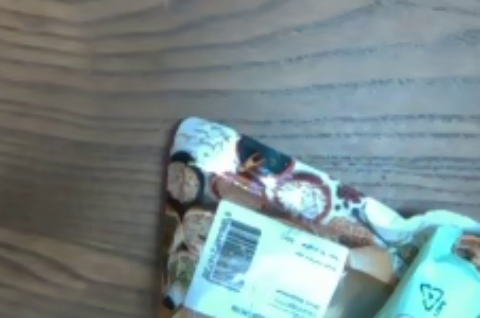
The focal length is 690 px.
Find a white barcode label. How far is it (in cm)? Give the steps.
Pixel: (270, 268)
Endpoints: (203, 253), (330, 300)
Span in the image = √((330 - 203)² + (300 - 253)²) = 135 px
True span ≈ 4.8 cm
Depth = focal length · true span / span in the image = 690 · 4.8 / 135 = 24.5 cm
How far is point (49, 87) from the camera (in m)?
0.281
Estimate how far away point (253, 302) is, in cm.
23.9
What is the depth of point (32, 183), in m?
0.279
